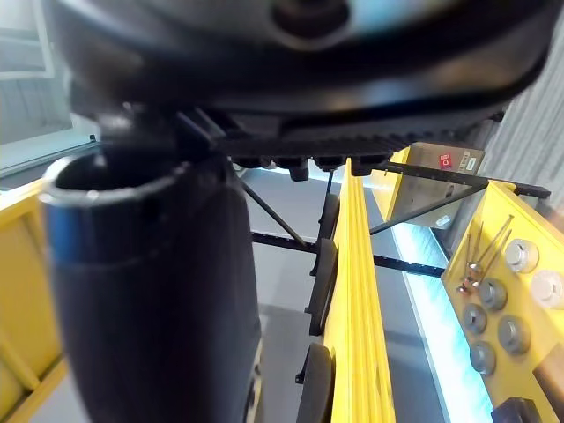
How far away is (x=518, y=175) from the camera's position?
1.206 m

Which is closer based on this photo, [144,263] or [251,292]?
[144,263]

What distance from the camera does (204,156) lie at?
2.42 inches

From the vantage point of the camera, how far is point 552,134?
104.7cm

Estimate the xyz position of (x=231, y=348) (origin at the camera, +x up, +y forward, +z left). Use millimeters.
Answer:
(-32, 66, 14)

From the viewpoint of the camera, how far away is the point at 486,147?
149.6 centimetres

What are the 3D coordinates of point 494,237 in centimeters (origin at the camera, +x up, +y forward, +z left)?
(-6.6, 91.9, -70.7)

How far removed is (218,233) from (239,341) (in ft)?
0.098

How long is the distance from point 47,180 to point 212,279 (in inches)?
1.37

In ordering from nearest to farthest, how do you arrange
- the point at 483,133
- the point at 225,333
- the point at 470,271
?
the point at 225,333 → the point at 470,271 → the point at 483,133

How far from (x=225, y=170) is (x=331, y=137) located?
0.088ft

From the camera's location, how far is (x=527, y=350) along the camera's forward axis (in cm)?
69.2

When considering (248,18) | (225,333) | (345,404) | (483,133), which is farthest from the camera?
(483,133)

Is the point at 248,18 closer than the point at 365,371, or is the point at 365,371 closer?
the point at 248,18

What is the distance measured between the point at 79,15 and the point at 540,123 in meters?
1.587

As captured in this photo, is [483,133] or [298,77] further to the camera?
[483,133]

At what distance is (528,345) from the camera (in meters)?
0.691

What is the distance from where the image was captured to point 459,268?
1101 mm

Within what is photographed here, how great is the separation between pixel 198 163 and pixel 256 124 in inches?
0.62

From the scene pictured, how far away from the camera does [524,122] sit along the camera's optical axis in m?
1.220

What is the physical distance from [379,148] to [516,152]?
160.2cm

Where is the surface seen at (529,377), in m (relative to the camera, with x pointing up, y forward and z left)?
(-0.404, 0.669, -0.611)

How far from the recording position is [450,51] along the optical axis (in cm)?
4.5
